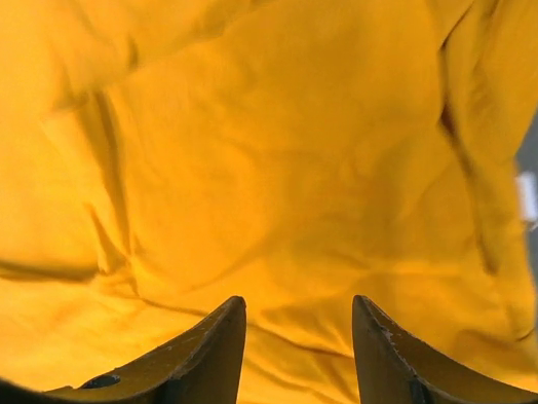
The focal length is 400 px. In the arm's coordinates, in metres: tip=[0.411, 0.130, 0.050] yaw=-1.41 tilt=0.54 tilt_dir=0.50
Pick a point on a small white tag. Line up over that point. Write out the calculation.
Small white tag: pixel (529, 198)
Where the gripper would land: (311, 274)
Gap right in the picture ≈ 0.082 m
Gap up in the picture ≈ 0.037 m
Picture right, in the arm's axes = (cos(yaw), sin(yaw)) = (cos(-1.41), sin(-1.41)) = (0.160, -0.987)
Picture up, in the arm's axes = (-sin(yaw), cos(yaw)) = (0.987, 0.160)
Move = gap right × picture right + gap up × picture up = 0.082 × (0.160, -0.987) + 0.037 × (0.987, 0.160) = (0.050, -0.075) m
Target = tip + move = (0.411, 0.130) + (0.050, -0.075) = (0.461, 0.055) m
Length of the move = √(0.050² + (-0.075)²) = 0.090 m
Lined up to begin with (within 0.02 m)? 0.090 ≥ 0.02, so no
